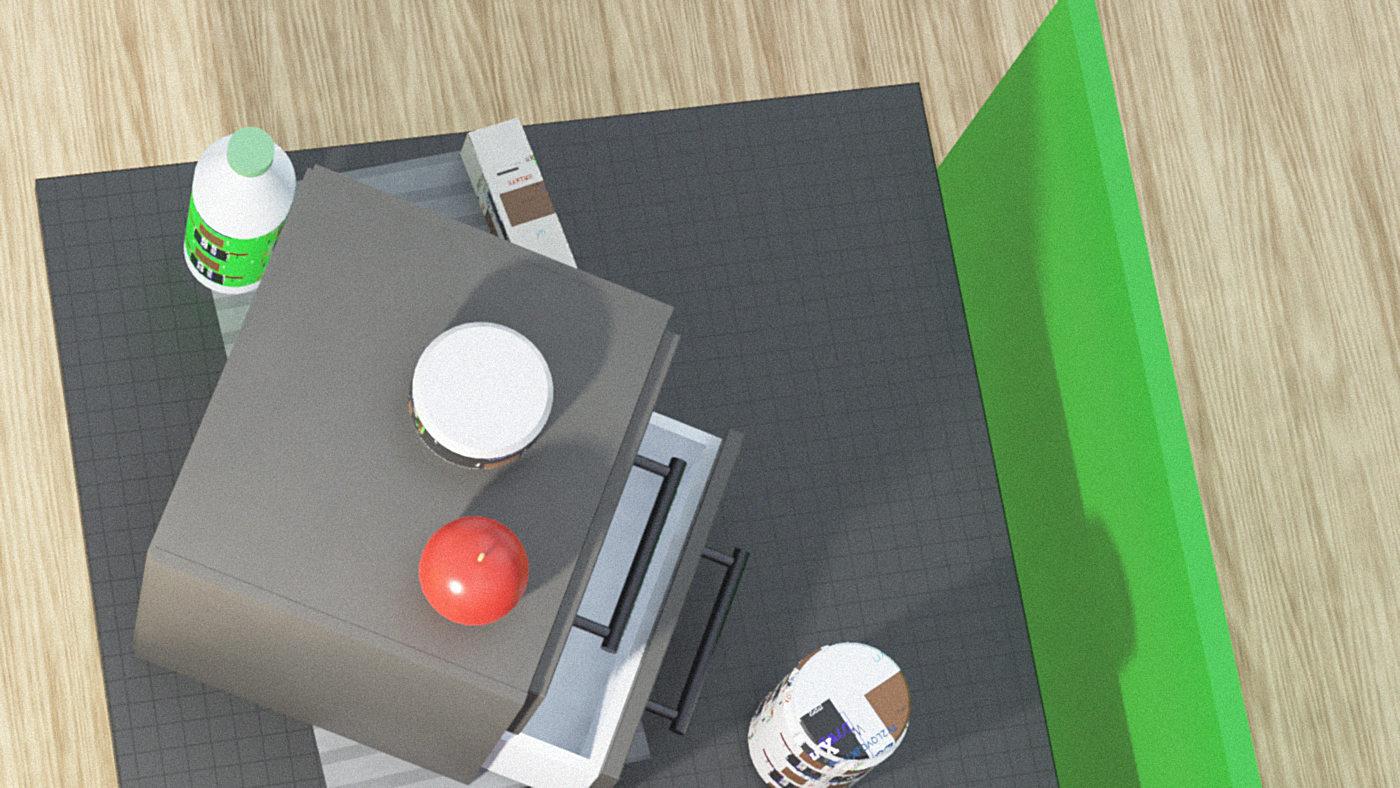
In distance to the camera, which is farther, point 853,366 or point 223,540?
point 853,366

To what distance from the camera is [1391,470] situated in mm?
3395

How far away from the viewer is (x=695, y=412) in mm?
2659

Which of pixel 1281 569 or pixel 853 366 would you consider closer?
pixel 853 366

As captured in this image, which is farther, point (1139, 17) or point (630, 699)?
point (1139, 17)

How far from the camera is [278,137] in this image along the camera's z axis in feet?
10.818

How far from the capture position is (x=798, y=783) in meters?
2.545

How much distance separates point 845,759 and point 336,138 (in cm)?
104.3

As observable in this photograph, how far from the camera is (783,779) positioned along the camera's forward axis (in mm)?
2557

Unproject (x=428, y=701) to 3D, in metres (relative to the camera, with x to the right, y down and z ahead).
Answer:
(-0.168, 0.190, 2.371)

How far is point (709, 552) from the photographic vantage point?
2.554m

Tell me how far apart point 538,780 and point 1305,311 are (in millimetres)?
1146

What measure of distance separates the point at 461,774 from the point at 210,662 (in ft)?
0.607

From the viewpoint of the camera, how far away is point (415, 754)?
2527 millimetres

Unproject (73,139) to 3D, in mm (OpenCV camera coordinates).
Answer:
(-534, -217, 3265)

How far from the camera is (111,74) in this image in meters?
3.286

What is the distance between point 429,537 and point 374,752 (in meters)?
0.293
